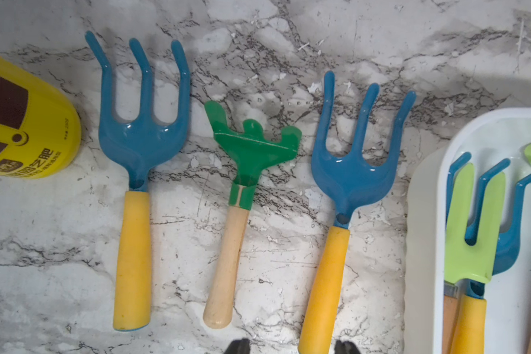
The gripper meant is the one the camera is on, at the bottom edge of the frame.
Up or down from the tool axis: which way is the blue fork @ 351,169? To aim directly at the blue fork @ 351,169, the end effector must shift, in its own frame, up.
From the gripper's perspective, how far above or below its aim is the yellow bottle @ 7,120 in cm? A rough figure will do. 7 cm up relative to the gripper axis.
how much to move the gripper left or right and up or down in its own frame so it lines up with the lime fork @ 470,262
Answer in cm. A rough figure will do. To line the gripper up with the lime fork @ 470,262 in its own frame, it should move 14 cm to the right and 4 cm down.
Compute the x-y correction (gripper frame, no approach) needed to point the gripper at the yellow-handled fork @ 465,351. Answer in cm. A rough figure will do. It's 14 cm to the right and 9 cm down in the gripper's frame.
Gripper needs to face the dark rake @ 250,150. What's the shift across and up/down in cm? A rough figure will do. 3 cm to the left and 4 cm up.
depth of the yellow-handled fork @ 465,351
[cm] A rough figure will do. That's 20 cm.
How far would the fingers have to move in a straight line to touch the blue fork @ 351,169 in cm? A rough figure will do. 15 cm in a straight line.
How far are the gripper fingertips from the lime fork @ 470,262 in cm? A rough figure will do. About 18 cm.
